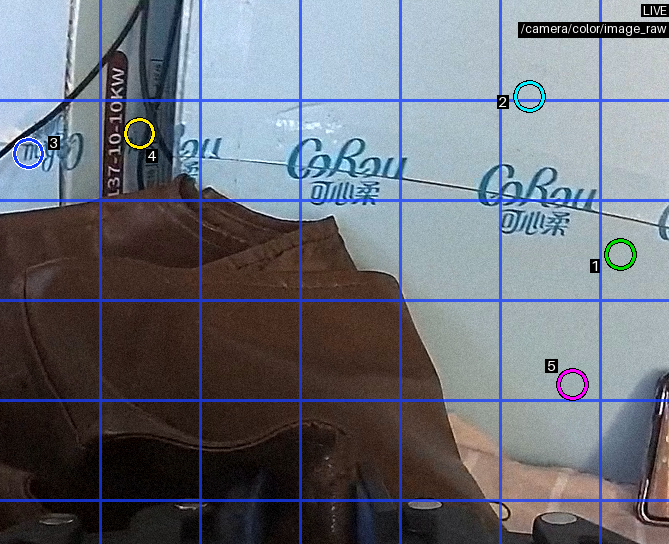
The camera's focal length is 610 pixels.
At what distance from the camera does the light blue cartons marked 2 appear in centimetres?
24.8

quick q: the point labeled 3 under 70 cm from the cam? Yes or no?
yes

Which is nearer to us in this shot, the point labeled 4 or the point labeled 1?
point labeled 1

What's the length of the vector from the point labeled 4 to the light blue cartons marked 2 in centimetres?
22.3

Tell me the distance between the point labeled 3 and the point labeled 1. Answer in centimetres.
32.1

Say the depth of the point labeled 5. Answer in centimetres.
27.5

